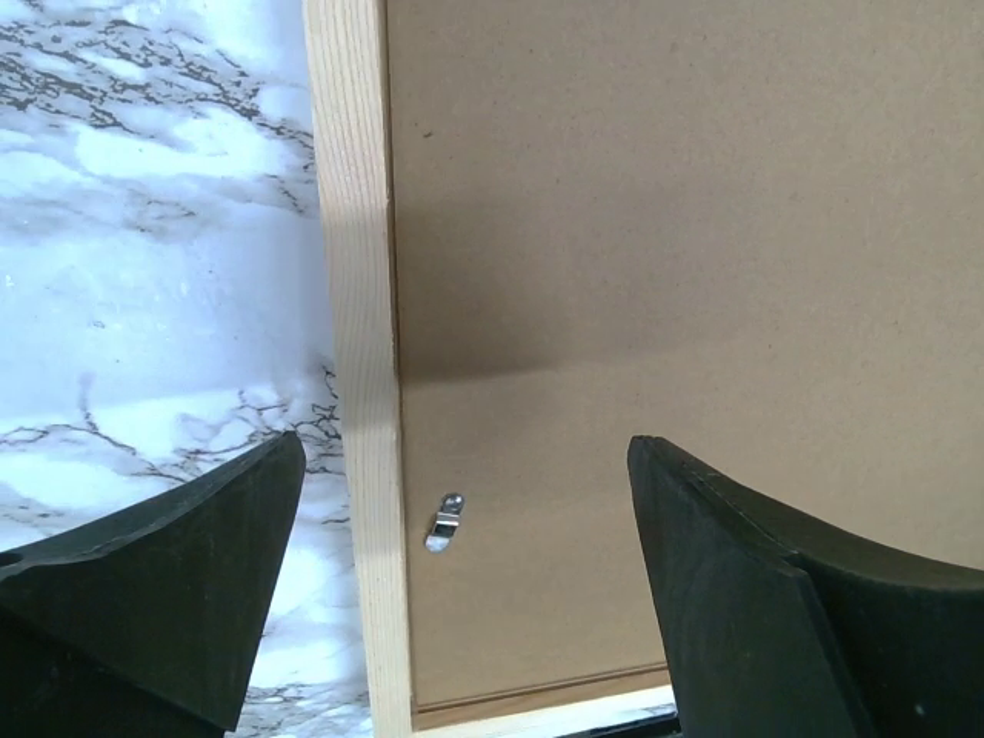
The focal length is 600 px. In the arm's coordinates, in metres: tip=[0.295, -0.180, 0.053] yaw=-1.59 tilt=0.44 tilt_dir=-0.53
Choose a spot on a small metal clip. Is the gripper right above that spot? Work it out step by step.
Small metal clip: at (449, 514)
Going straight down, the gripper lands at: (447, 380)
Error right in the image ≈ -0.002 m
Error up in the image ≈ -0.053 m
Image right, in the arm's axes = (cos(yaw), sin(yaw)) = (cos(-1.59), sin(-1.59)) = (-0.019, -1.000)
Image up, in the arm's axes = (-sin(yaw), cos(yaw)) = (1.000, -0.019)
Move = error right × image right + error up × image up = -0.002 × (-0.019, -1.000) + (-0.053) × (1.000, -0.019) = (-0.053, 0.003) m
New position = tip + move = (0.295, -0.180) + (-0.053, 0.003) = (0.242, -0.177) m
Distance to move = √((-0.053)² + 0.003²) = 0.053 m
Lined up (within 0.02 m)? 0.053 ≥ 0.02, so no
